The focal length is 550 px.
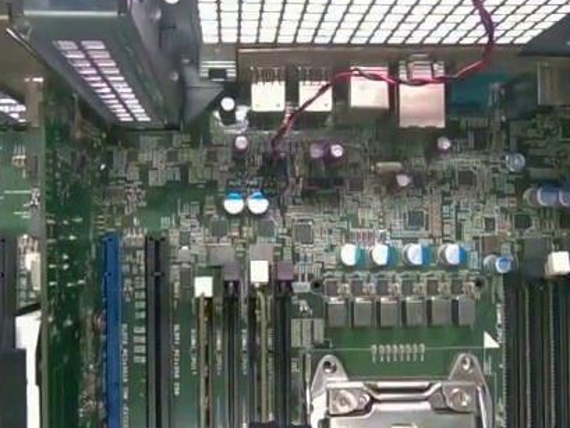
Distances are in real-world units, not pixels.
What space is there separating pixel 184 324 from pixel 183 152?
0.07 m

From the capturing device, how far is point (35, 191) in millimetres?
214

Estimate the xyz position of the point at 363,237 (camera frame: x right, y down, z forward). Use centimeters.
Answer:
(3.1, 1.0, 22.5)

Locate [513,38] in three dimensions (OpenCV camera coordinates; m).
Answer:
(0.077, -0.059, 0.194)

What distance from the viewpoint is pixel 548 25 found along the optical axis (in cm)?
18.1

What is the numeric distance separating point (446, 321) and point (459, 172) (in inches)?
2.38

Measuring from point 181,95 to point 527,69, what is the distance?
0.13 meters

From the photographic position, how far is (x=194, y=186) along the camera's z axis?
8.68 inches

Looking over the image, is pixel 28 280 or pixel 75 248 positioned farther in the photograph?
pixel 28 280

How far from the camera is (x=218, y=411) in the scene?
214 mm

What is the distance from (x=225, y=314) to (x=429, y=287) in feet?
0.27

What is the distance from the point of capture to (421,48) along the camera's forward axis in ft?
0.64

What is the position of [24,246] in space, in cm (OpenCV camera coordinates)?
(-10.4, 1.3, 21.2)

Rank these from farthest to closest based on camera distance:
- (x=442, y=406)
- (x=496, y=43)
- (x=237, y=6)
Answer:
1. (x=442, y=406)
2. (x=496, y=43)
3. (x=237, y=6)

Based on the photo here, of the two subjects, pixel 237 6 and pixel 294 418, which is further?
pixel 294 418

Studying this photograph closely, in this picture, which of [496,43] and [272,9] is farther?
[496,43]

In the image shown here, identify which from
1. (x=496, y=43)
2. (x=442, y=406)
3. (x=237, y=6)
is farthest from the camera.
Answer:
(x=442, y=406)

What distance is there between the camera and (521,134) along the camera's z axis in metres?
0.23

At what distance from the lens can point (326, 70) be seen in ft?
0.68

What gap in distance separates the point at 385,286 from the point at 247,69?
10.0cm

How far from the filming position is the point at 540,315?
0.23 meters

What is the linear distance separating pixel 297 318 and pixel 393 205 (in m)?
0.06

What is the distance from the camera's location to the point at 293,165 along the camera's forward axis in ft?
0.73
